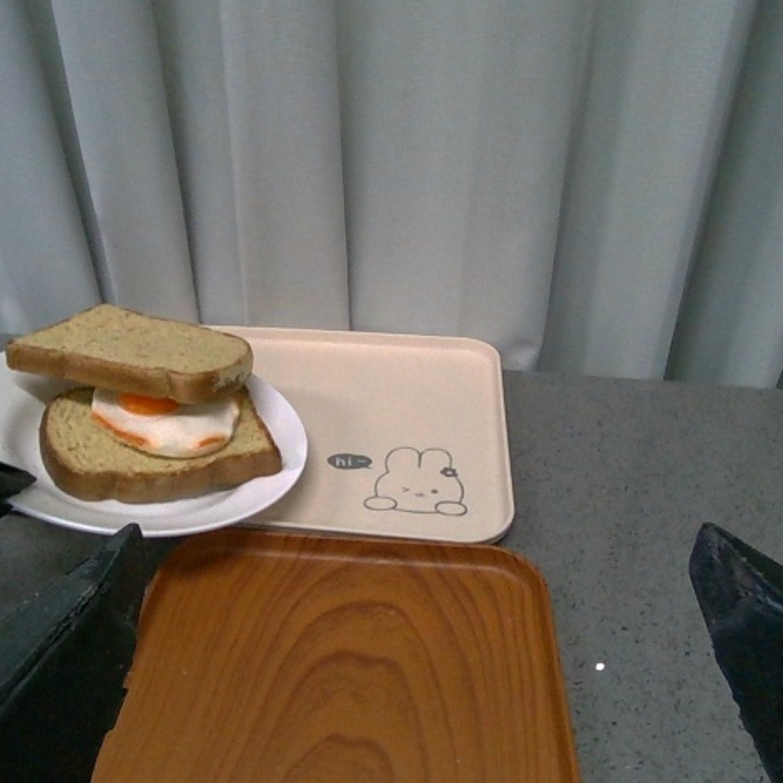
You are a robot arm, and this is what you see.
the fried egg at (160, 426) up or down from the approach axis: Down.
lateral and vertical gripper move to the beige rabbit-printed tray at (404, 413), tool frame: Right 0.033m, down 0.212m.
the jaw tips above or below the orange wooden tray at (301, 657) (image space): Above.
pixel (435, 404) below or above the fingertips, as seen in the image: Above.
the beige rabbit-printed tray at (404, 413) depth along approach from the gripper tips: 0.376m.
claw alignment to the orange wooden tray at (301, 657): Left 0.035m, down 0.223m.
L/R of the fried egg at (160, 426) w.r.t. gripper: Left.
